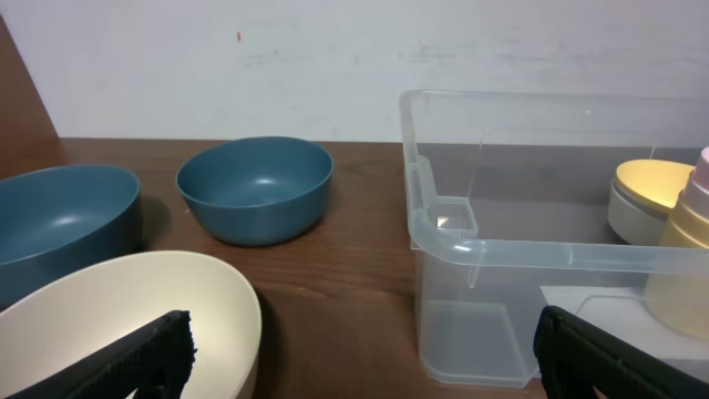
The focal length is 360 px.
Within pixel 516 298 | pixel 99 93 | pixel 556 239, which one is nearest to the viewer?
pixel 516 298

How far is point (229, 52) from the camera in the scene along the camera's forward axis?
54.8cm

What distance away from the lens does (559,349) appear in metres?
0.073

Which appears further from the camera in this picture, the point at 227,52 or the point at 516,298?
the point at 227,52

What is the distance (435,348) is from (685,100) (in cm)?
38.2

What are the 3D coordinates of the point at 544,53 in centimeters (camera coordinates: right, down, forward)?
(27.9, -21.6, 52.8)

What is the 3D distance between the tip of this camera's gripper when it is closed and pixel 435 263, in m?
0.098

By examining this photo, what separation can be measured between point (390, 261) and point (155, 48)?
0.489 m

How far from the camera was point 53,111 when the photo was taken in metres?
0.611

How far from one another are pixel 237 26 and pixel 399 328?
47.9cm

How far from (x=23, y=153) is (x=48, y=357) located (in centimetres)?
50.8

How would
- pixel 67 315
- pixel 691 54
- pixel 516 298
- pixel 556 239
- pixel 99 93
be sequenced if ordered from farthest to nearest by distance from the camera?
pixel 99 93 > pixel 691 54 > pixel 556 239 > pixel 67 315 > pixel 516 298

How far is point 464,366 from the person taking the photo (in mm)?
243

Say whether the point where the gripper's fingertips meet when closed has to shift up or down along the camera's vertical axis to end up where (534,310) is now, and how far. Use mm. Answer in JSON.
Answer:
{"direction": "down", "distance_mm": 28}

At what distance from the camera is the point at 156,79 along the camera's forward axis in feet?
1.884

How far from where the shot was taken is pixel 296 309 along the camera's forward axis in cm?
31.0

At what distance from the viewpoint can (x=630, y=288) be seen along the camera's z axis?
178 millimetres

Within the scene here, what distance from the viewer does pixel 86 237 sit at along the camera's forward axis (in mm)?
283

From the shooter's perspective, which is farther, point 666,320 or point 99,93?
point 99,93

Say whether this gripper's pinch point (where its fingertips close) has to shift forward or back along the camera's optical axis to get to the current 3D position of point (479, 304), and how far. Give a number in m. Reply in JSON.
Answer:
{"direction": "forward", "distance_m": 0.105}

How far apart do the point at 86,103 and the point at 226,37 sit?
28.0 cm

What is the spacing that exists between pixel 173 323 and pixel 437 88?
0.545 metres

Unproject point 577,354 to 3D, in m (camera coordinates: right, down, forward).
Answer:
(0.043, 0.030, 0.070)

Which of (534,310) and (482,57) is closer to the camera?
(534,310)

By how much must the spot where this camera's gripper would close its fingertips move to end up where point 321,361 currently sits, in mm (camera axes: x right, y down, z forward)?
(-25, 87, 173)

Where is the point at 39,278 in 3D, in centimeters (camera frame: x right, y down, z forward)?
(-24.4, 6.1, 27.4)

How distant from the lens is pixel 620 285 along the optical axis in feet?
0.585
